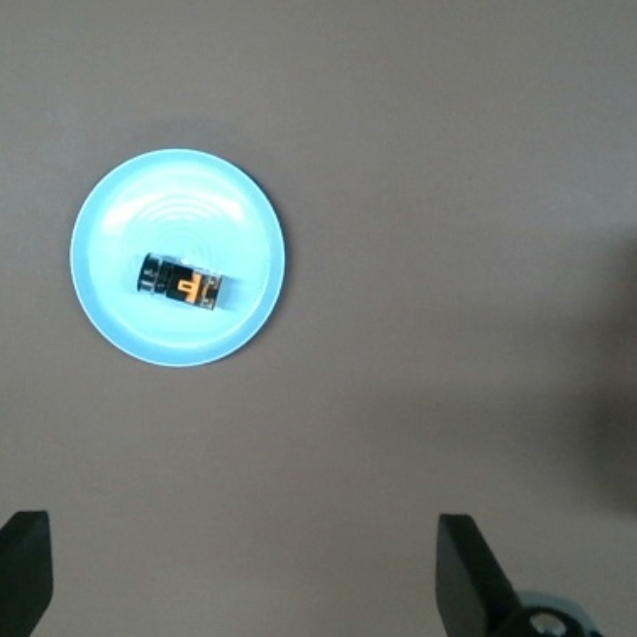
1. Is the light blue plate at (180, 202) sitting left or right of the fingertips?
left
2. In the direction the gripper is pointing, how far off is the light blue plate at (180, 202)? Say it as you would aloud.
forty-one centimetres
